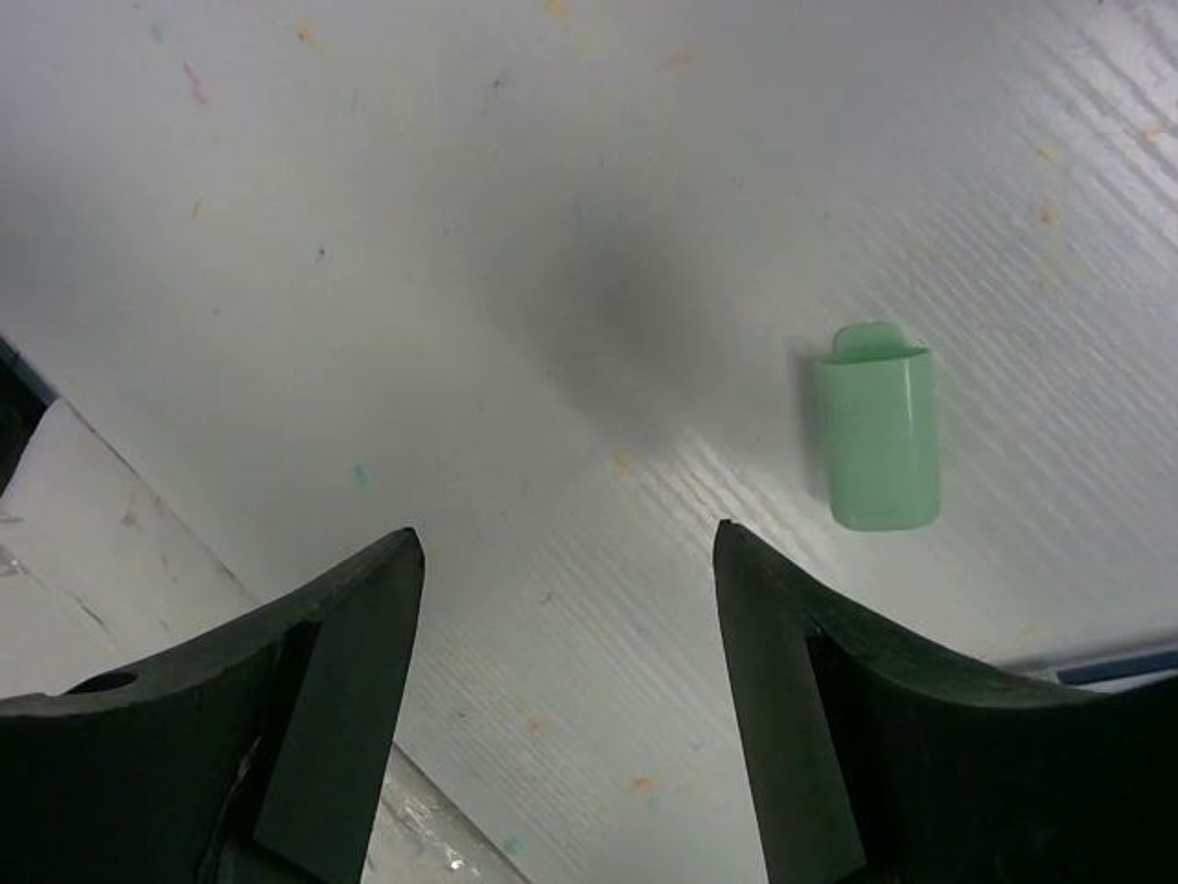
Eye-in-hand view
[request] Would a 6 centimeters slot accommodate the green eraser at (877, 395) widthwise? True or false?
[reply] True.
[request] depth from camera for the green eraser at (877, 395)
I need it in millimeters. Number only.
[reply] 168
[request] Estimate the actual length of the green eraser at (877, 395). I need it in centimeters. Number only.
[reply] 5.0
